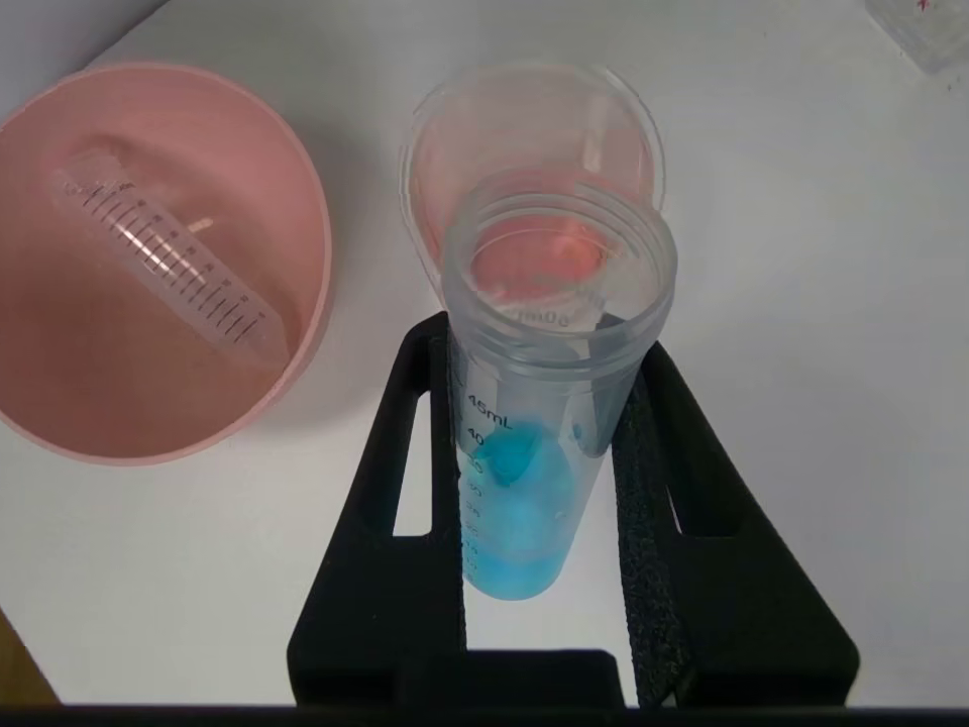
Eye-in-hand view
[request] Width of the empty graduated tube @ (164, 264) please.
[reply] 2.7cm
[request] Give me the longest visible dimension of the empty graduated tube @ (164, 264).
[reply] 10.9cm
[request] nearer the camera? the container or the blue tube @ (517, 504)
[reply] the blue tube
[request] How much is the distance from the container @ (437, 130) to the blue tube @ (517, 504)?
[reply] 13.2cm
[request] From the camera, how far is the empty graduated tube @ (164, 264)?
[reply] 25.7cm
